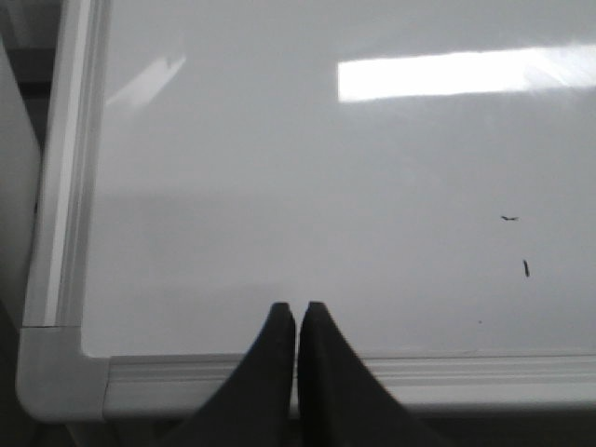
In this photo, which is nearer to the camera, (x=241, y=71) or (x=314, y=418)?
(x=314, y=418)

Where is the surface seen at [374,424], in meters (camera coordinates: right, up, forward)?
(0.011, -0.031, 0.066)

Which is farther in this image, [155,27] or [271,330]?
[155,27]

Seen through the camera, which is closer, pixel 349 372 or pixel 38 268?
pixel 349 372

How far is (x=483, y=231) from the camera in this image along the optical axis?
0.178 meters

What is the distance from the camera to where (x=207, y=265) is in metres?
0.182

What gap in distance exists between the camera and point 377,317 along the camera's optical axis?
173mm

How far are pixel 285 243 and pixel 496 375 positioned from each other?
0.089m

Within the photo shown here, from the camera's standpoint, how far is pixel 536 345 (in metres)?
0.167

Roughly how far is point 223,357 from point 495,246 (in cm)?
11.1

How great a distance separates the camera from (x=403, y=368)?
0.166 metres

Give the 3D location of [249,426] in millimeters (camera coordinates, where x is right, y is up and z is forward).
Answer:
(-7, -31, 64)

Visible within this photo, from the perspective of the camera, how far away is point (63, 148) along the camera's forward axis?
0.185 meters

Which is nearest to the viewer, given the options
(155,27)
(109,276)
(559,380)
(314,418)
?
(314,418)

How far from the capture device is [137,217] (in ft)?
0.617

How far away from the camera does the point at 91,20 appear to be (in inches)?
8.02

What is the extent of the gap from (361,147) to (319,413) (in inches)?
5.20

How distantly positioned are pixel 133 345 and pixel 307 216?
0.271ft

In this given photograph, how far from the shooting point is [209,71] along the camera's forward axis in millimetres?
200

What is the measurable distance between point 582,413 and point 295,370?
0.122m

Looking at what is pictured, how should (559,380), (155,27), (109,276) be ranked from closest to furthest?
(559,380)
(109,276)
(155,27)

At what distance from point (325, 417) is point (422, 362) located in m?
0.111

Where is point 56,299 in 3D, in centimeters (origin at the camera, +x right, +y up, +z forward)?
(-9.3, -3.6, 17.8)
